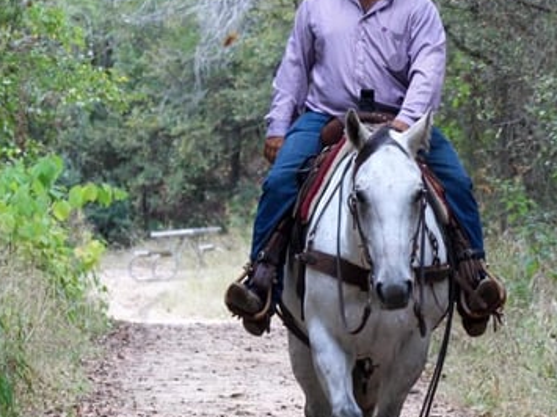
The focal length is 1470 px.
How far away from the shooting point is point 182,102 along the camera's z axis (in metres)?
36.2

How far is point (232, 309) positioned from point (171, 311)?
19.2m

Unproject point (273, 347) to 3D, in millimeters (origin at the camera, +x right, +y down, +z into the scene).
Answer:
(-58, 1792, 19056)

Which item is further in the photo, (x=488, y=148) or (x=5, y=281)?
(x=488, y=148)

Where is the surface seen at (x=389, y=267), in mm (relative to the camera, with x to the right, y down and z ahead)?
(526, 279, 6939)

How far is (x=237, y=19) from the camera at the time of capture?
83.5ft

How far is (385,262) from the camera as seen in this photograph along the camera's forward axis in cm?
695

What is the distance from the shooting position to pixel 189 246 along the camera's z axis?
3598 centimetres

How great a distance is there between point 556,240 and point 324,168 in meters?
7.50

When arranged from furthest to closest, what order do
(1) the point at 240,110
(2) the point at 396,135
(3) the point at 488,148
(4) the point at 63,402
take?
(1) the point at 240,110 > (3) the point at 488,148 > (4) the point at 63,402 > (2) the point at 396,135

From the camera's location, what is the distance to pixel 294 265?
814 cm

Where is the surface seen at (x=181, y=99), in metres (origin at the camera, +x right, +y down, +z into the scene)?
(-2.34, -2.64, 35.89)

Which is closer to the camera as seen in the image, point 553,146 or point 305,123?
point 305,123

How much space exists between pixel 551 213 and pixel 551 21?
2031 mm

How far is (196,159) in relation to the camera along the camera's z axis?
37155 mm

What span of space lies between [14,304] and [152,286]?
18.0 metres

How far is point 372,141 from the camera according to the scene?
24.4 feet

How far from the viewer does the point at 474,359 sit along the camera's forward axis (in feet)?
46.9

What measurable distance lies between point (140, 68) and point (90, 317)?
65.2 feet

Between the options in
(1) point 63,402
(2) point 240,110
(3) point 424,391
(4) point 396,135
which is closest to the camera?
(4) point 396,135

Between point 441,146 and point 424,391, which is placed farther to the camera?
point 424,391

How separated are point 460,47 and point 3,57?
21.8ft

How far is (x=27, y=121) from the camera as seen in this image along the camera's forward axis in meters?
15.3
